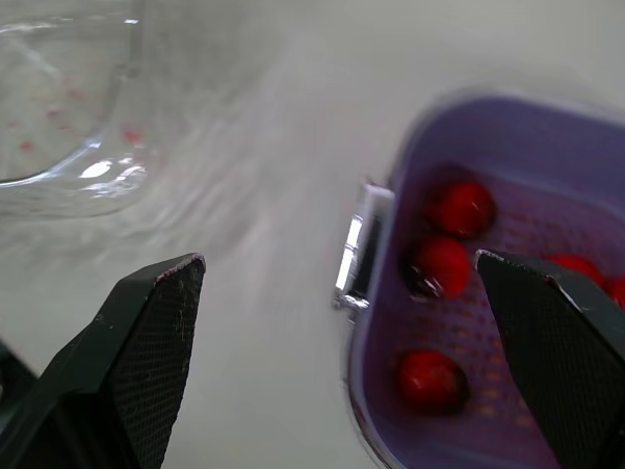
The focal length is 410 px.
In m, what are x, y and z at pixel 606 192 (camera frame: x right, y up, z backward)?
(0.128, 0.018, -0.176)

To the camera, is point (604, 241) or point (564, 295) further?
point (604, 241)

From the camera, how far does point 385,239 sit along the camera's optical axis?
0.457 ft

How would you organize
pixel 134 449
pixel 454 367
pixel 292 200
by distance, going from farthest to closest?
pixel 292 200, pixel 454 367, pixel 134 449

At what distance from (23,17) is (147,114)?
0.109 meters

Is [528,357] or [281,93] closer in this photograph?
[528,357]

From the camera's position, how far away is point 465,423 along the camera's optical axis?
17.8cm

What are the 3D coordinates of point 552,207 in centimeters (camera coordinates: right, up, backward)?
(11.3, 1.3, -19.1)

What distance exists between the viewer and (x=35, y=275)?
0.214 meters

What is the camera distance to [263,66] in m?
0.237

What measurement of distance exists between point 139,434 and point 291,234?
0.158 meters

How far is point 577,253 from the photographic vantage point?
0.632 ft

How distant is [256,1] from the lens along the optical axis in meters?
0.246

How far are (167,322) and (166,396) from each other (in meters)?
0.013

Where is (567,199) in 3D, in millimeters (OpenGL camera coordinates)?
(118, 16, -188)

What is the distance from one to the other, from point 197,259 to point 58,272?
161 millimetres

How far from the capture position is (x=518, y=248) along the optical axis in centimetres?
19.4

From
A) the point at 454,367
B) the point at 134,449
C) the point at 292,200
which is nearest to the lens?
the point at 134,449

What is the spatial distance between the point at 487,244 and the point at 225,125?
6.03 inches

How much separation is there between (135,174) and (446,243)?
16.9 centimetres

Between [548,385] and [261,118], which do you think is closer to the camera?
[548,385]

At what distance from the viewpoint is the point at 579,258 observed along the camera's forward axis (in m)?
0.191

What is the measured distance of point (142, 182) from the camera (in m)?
0.223
